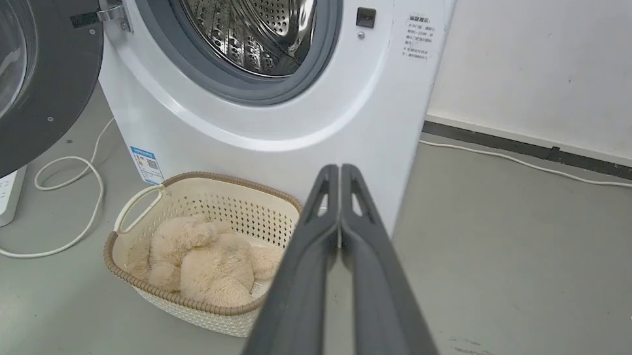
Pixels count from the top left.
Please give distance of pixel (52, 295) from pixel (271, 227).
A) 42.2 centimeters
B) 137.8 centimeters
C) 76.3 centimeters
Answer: A
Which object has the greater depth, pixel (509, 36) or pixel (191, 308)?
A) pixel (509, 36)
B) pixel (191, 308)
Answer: A
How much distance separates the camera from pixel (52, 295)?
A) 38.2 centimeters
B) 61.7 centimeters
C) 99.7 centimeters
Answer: B
